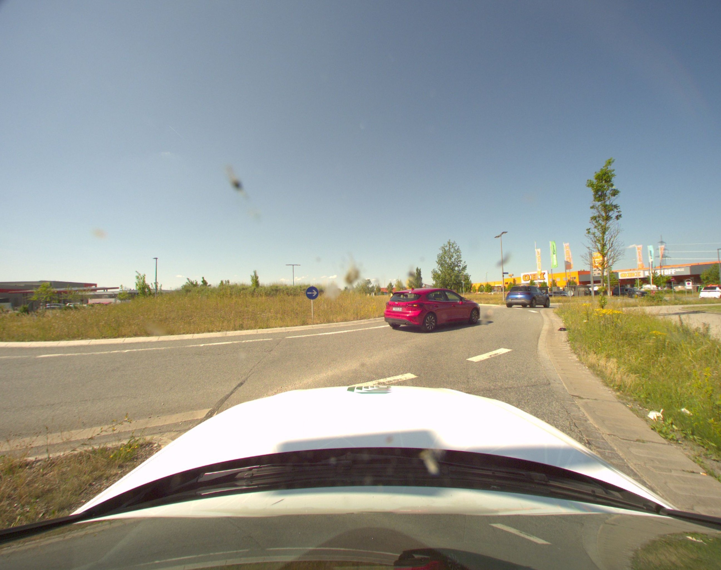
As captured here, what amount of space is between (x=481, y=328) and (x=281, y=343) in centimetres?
666

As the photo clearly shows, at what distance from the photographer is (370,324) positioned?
1091 cm

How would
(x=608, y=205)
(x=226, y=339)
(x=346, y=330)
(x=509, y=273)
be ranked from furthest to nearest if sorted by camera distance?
(x=509, y=273), (x=608, y=205), (x=346, y=330), (x=226, y=339)

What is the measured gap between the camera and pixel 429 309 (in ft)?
29.2

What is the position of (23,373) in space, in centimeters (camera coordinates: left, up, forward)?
(682, -177, 538)

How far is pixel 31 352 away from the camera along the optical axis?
753 cm

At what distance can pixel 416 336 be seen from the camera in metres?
8.01

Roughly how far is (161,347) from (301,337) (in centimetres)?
383

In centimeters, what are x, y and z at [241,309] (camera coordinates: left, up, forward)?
(610, -127, 1329)

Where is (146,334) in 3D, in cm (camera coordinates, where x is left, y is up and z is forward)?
(733, -170, 901)

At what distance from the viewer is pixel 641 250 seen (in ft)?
168

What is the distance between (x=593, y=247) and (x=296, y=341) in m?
12.5

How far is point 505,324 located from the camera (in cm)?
1014

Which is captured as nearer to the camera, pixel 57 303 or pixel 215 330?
pixel 215 330

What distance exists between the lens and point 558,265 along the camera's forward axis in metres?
43.7

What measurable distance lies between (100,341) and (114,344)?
2.59 feet

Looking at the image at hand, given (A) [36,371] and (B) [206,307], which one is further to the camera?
(B) [206,307]

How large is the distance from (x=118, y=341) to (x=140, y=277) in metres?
47.4

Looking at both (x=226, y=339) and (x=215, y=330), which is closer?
(x=226, y=339)

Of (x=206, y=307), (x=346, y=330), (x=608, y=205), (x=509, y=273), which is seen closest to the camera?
(x=346, y=330)

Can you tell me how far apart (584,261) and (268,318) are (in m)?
13.9

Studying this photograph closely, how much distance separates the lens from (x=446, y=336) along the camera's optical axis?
7.81m

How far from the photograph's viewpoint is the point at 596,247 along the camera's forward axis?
11.1 meters
